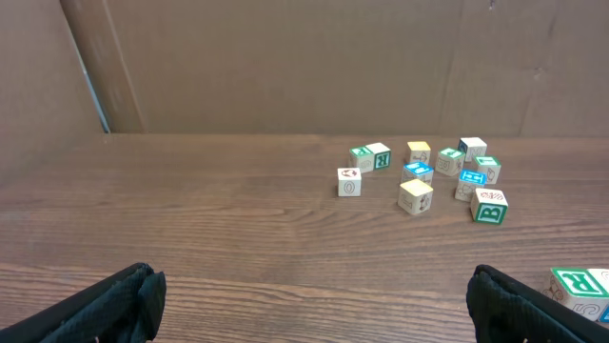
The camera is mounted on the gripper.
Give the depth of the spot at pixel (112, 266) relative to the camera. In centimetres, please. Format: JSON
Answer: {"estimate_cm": 33.6}
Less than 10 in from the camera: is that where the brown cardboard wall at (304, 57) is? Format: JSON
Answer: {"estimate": false}
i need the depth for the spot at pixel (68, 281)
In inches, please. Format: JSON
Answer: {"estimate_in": 12.6}
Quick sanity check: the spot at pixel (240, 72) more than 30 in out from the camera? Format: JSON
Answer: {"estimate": false}
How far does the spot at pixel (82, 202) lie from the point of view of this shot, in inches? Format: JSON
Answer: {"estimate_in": 17.7}
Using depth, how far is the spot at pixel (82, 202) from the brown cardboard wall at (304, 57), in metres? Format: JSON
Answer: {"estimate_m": 0.435}
